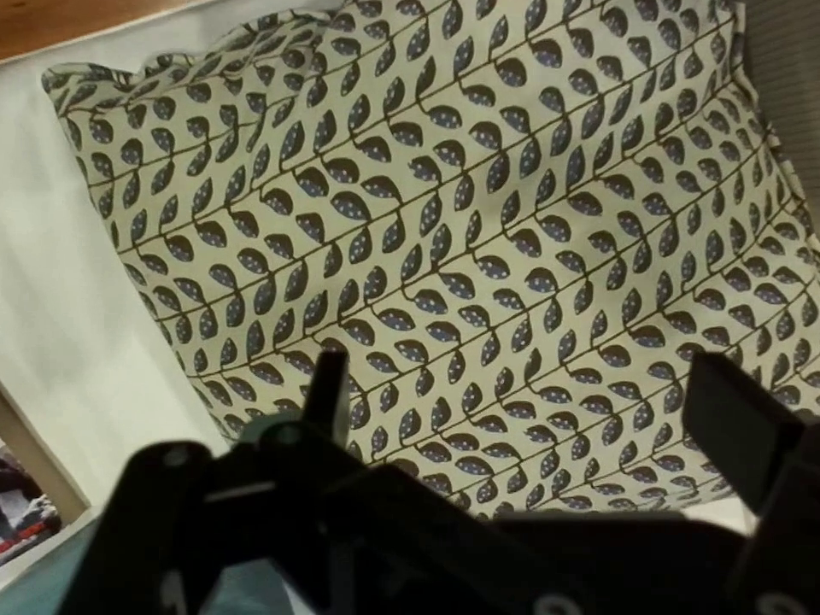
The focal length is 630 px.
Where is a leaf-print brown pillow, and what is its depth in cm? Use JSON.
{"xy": [442, 231], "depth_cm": 34.0}
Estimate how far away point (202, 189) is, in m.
0.35
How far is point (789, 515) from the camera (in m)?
0.09
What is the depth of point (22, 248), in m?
0.51
